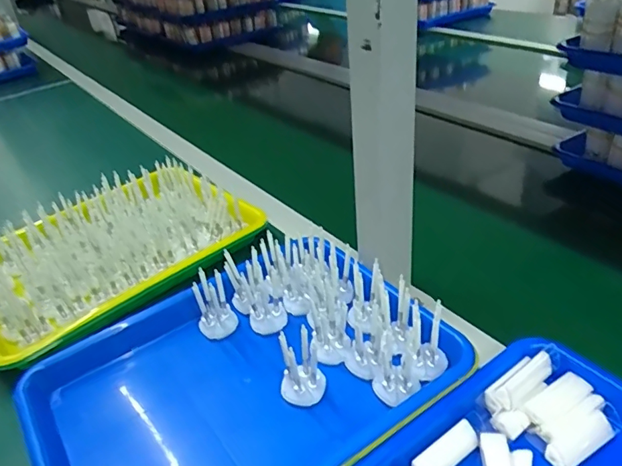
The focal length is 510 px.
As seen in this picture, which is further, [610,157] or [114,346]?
[610,157]

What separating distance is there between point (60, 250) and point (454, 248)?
1.821 ft

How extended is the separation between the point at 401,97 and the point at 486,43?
4.710ft

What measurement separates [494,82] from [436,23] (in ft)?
1.238

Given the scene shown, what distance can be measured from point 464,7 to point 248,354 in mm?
1525

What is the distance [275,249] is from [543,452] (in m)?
0.294

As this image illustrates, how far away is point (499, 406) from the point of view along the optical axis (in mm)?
400

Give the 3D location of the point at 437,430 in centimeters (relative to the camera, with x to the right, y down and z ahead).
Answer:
(9.5, 14.8, 38.1)

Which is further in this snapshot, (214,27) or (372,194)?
(214,27)

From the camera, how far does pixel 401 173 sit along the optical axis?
47.5 cm

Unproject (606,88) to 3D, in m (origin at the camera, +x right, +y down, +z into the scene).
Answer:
(0.392, -0.192, 0.675)

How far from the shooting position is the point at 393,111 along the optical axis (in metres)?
0.432

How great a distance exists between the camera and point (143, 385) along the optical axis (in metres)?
0.454

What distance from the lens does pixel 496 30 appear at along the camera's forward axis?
5.468ft

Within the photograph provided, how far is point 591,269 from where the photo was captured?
2.532 feet

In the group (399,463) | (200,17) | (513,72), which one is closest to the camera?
(399,463)

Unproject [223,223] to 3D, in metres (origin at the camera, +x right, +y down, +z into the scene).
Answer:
(-0.108, -0.012, 0.627)

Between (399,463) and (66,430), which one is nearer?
(399,463)

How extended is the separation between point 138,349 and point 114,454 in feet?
0.362

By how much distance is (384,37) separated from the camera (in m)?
0.392

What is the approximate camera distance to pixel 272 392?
1.432ft

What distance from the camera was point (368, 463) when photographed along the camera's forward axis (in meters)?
0.358

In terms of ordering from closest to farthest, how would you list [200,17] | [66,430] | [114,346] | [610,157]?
1. [66,430]
2. [114,346]
3. [610,157]
4. [200,17]
